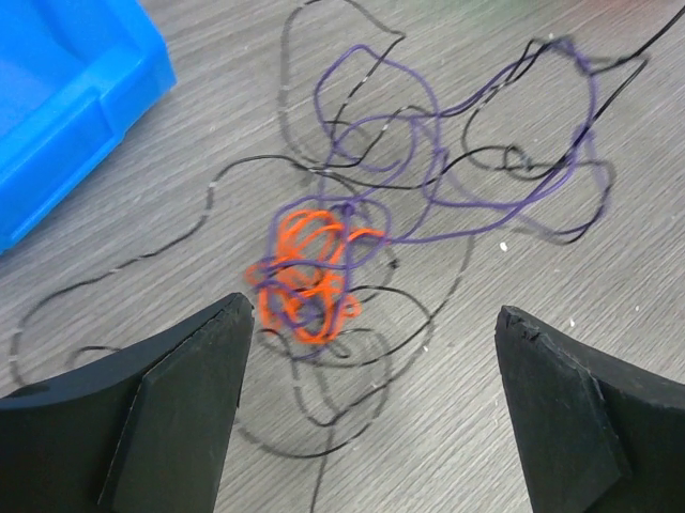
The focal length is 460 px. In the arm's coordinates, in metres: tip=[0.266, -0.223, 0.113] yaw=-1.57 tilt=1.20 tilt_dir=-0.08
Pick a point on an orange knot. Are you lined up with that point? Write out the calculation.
Orange knot: pixel (299, 291)
Where the gripper would land if lowered straight down: (336, 350)
Gap right in the picture: about -0.021 m
Gap up in the picture: about 0.030 m
Picture right, in the arm's axes = (cos(yaw), sin(yaw)) = (cos(-1.57), sin(-1.57)) = (0.001, -1.000)
Picture up, in the arm's axes = (-sin(yaw), cos(yaw)) = (1.000, 0.001)
Move = gap right * picture right + gap up * picture up = -0.021 * (0.001, -1.000) + 0.030 * (1.000, 0.001) = (0.030, 0.021) m
Goal = tip + move = (0.266, -0.223) + (0.030, 0.021) = (0.296, -0.202) m
Distance to move = sqrt(0.030^2 + 0.021^2) = 0.037 m
Lined up (within 0.02 m)? 0.037 >= 0.02, so no
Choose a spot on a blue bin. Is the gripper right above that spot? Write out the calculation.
Blue bin: pixel (50, 68)
Where the gripper would land if lowered straight down: (336, 350)
Gap right in the picture: about -0.161 m
Gap up in the picture: about 0.144 m
Picture right, in the arm's axes = (cos(yaw), sin(yaw)) = (cos(-1.57), sin(-1.57)) = (0.001, -1.000)
Picture up, in the arm's axes = (-sin(yaw), cos(yaw)) = (1.000, 0.001)
Move = gap right * picture right + gap up * picture up = -0.161 * (0.001, -1.000) + 0.144 * (1.000, 0.001) = (0.144, 0.161) m
Goal = tip + move = (0.266, -0.223) + (0.144, 0.161) = (0.410, -0.062) m
Distance to move = sqrt(0.144^2 + 0.161^2) = 0.216 m
Lined up (within 0.02 m)? 0.216 >= 0.02, so no
